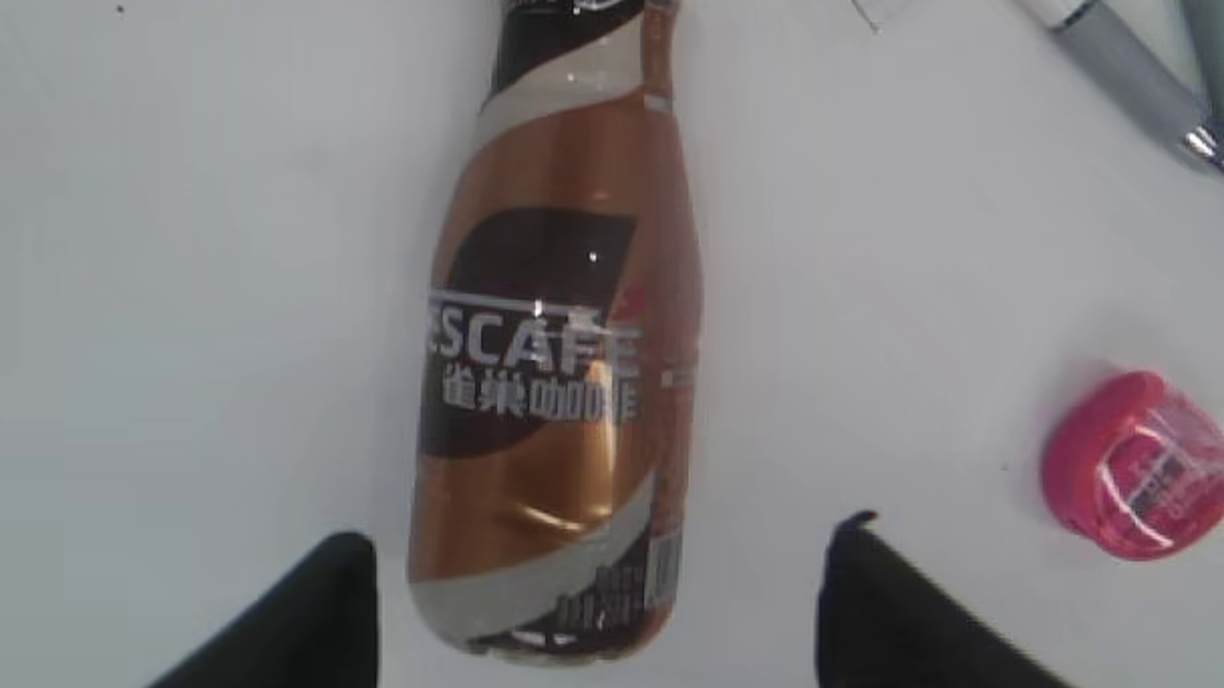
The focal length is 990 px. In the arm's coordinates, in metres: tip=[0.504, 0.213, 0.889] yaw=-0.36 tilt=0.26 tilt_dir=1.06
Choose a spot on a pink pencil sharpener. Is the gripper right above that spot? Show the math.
Pink pencil sharpener: pixel (1132, 473)
Where the gripper would land: (581, 472)
Error right in the picture ≈ 0.131 m
Error up in the picture ≈ -0.012 m
Picture right, in the arm's axes = (cos(yaw), sin(yaw)) = (cos(-0.36), sin(-0.36)) = (0.936, -0.352)
Picture up, in the arm's axes = (-sin(yaw), cos(yaw)) = (0.352, 0.936)
Move = error right · picture right + error up · picture up = 0.131 · (0.936, -0.352) + (-0.012) · (0.352, 0.936) = (0.118, -0.057) m
Target = tip + move = (0.504, 0.213) + (0.118, -0.057) = (0.622, 0.156) m
Length of the move = √(0.118² + (-0.057)²) = 0.131 m
Lined up (within 0.02 m)? 0.131 ≥ 0.02, so no
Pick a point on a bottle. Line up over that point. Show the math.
Bottle: pixel (564, 308)
Where the gripper would land: (581, 472)
Error right in the picture ≈ -0.004 m
Error up in the picture ≈ 0.031 m
Picture right, in the arm's axes = (cos(yaw), sin(yaw)) = (cos(-0.36), sin(-0.36)) = (0.936, -0.352)
Picture up, in the arm's axes = (-sin(yaw), cos(yaw)) = (0.352, 0.936)
Move = error right · picture right + error up · picture up = -0.004 · (0.936, -0.352) + 0.031 · (0.352, 0.936) = (0.007, 0.030) m
Target = tip + move = (0.504, 0.213) + (0.007, 0.030) = (0.511, 0.243) m
Length of the move = √(0.007² + 0.030²) = 0.031 m
Already lined up (within 0.02 m)? 0.031 ≥ 0.02, so no
